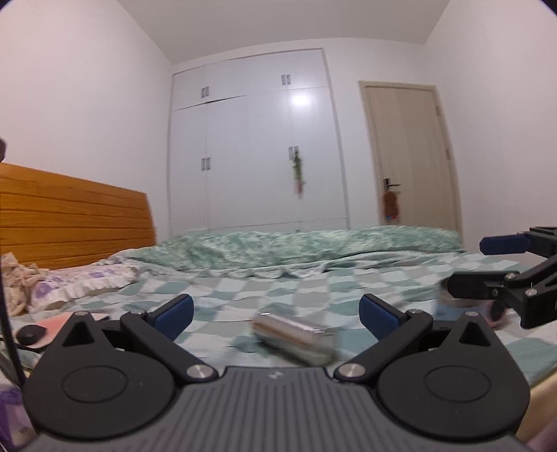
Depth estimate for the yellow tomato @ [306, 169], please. Not in view
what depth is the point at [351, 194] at 7.6 ft
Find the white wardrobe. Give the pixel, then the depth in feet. [251, 139], 8.0 ft
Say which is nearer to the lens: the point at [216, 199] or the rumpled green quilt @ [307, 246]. The rumpled green quilt @ [307, 246]
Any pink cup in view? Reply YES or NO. NO
